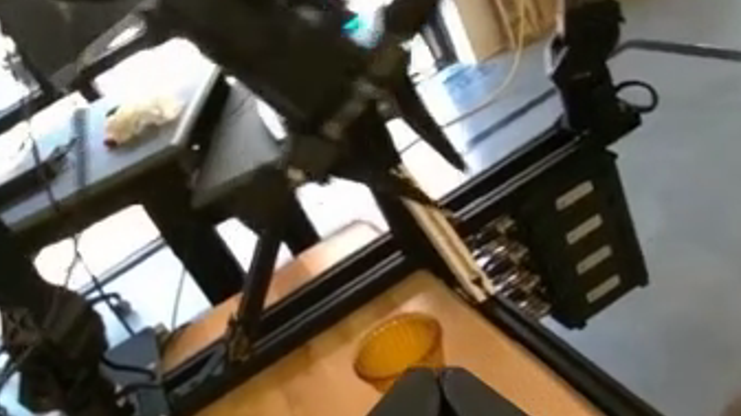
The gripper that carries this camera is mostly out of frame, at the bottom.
The forward distance from the fingertips along the approach axis to the orange-rimmed pale cup at 399,346 is 14.6 inches.
